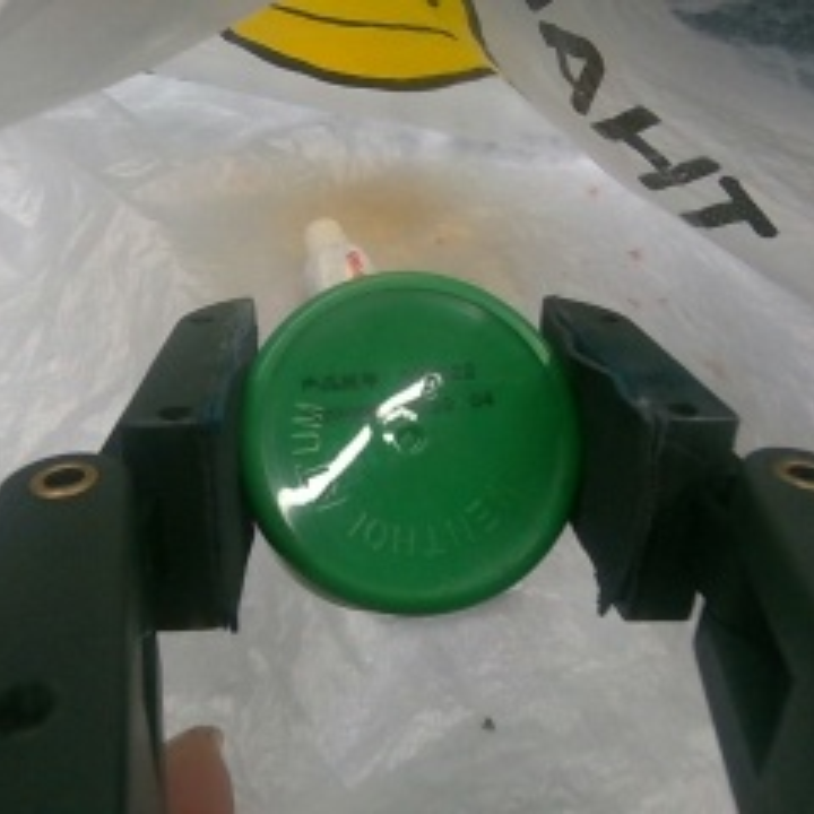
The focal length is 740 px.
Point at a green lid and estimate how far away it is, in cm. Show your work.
Position in the image: (412, 435)
Edge pixels: (245, 442), (574, 442)
Apparent size = 574 - 245 = 329 px
True size: about 4.1 cm
Depth = focal length * true size / apparent size = 740 * 4.1 / 329 = 9.2 cm
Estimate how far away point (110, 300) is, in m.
0.223
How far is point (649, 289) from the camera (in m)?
0.259
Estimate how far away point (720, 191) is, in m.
0.180
